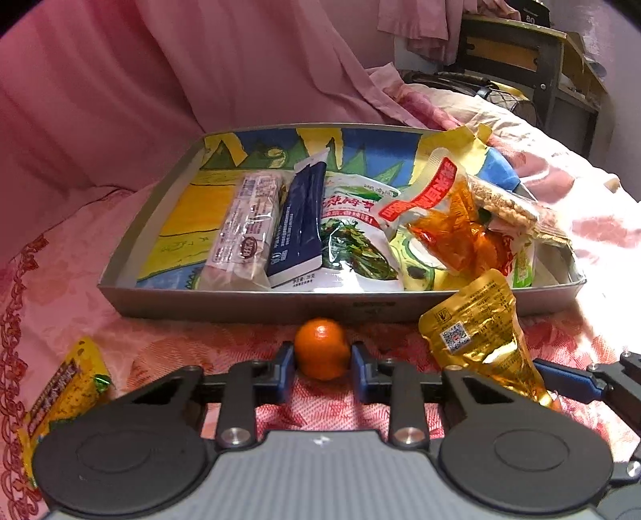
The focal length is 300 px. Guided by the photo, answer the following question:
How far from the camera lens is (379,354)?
0.170 meters

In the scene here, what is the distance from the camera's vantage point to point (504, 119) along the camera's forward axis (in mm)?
330

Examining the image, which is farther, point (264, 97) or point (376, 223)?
point (264, 97)

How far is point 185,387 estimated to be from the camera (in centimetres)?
8.0

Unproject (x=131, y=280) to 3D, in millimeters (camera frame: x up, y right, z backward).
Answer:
(-2, -152, -201)

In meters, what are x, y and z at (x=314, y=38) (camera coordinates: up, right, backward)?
(0.397, -0.015, -0.373)

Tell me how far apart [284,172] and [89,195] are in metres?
0.308

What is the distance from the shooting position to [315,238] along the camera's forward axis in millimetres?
200

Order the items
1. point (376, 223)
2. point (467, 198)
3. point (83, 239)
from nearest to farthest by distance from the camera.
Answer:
point (467, 198) → point (376, 223) → point (83, 239)

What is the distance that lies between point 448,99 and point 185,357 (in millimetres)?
508

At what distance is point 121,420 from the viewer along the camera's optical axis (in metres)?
0.056

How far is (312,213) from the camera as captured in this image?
0.728 feet

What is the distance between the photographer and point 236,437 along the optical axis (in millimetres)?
60

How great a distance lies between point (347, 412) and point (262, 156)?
29.6 cm

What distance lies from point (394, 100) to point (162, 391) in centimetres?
54.0

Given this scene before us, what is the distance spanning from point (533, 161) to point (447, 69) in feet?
2.106

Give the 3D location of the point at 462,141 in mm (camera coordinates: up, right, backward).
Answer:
(171, 174, -314)

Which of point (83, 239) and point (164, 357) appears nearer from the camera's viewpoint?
point (164, 357)

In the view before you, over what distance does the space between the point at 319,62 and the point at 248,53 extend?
126 millimetres

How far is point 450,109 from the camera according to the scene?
0.384 m

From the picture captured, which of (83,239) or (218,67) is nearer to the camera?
(83,239)

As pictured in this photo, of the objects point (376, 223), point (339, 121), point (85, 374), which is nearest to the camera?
point (85, 374)

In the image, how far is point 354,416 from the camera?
0.470 ft
